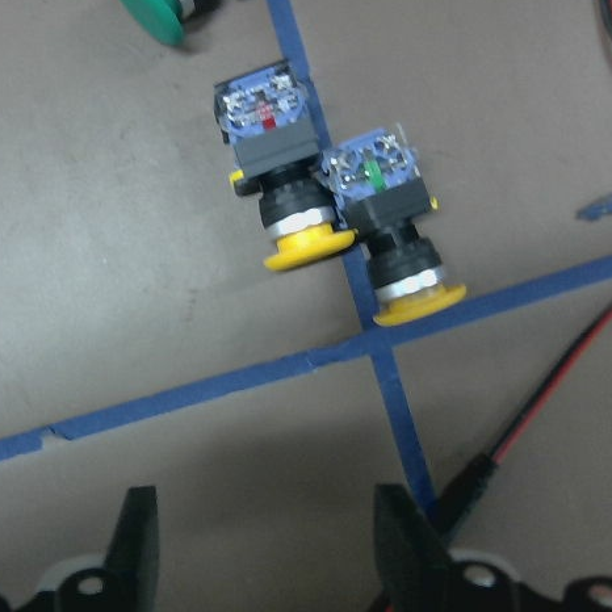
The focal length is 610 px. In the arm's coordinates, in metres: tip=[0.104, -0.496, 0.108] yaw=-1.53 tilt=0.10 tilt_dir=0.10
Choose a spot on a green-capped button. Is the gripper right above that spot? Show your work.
Green-capped button: pixel (153, 4)
Going straight down, the gripper lands at: (248, 422)
Offset right in the picture ≈ -0.034 m
Offset up in the picture ≈ 0.173 m
Picture right, in the arm's axes = (cos(yaw), sin(yaw)) = (cos(-1.53), sin(-1.53)) = (0.041, -0.999)
Picture up, in the arm's axes = (-sin(yaw), cos(yaw)) = (0.999, 0.041)
Move = offset right × picture right + offset up × picture up = -0.034 × (0.041, -0.999) + 0.173 × (0.999, 0.041) = (0.171, 0.041) m
Goal = tip + move = (0.104, -0.496) + (0.171, 0.041) = (0.275, -0.455) m
Length of the move = √(0.171² + 0.041²) = 0.176 m
Lined up (within 0.02 m)? 0.176 ≥ 0.02, so no
